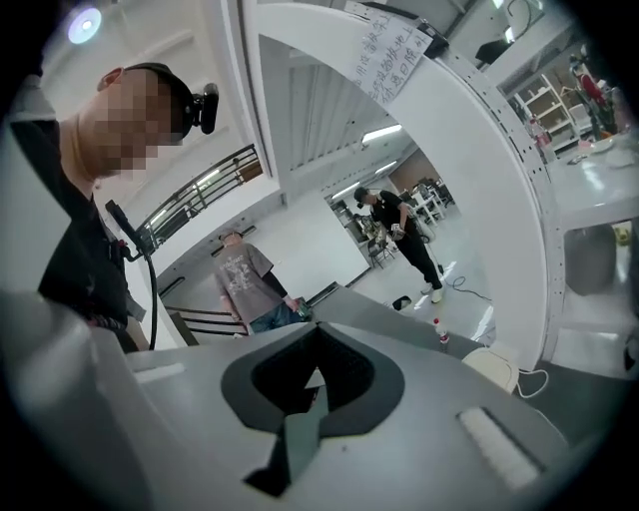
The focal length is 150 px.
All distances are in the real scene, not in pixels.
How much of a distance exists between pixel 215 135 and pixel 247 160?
7.384ft

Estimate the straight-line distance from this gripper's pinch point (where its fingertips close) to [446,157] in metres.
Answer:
0.536

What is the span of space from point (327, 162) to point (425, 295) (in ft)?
10.096

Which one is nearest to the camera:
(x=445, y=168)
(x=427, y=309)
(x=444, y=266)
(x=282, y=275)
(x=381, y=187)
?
(x=445, y=168)

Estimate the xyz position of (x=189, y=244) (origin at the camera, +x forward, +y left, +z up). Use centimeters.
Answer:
(233.9, 250.6, 11.9)

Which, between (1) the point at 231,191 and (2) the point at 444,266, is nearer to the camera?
(2) the point at 444,266

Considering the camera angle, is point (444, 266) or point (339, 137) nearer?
point (444, 266)

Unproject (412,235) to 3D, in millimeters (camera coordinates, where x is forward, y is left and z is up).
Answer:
(1594, -1063, 177)

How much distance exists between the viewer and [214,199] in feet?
8.605

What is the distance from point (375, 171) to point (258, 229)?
168.10 inches

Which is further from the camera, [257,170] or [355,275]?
[355,275]

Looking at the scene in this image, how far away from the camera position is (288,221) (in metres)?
3.867

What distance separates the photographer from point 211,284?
3236 mm

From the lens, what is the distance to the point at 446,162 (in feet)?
1.080

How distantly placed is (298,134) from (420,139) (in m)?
2.244

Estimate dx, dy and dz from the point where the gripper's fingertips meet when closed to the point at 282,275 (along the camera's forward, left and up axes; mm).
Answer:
(3569, 967, -589)

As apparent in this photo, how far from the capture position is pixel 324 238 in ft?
13.104

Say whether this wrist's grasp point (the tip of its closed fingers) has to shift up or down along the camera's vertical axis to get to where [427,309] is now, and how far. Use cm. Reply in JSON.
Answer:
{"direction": "down", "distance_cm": 67.4}

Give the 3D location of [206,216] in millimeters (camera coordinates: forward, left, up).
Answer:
(2438, 2185, 651)

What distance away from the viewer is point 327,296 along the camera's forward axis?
3.425m

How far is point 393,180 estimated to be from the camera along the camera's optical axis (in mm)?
5167

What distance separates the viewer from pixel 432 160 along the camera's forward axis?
363mm

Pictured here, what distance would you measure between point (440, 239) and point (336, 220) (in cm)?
265.4

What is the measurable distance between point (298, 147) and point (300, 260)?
2542mm

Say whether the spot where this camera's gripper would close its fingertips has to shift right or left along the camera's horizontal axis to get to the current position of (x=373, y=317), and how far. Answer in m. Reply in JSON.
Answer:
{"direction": "right", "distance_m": 0.641}

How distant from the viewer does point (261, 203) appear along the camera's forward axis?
276.6cm

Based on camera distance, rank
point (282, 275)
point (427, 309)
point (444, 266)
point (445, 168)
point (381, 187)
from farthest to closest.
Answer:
point (381, 187)
point (282, 275)
point (444, 266)
point (427, 309)
point (445, 168)
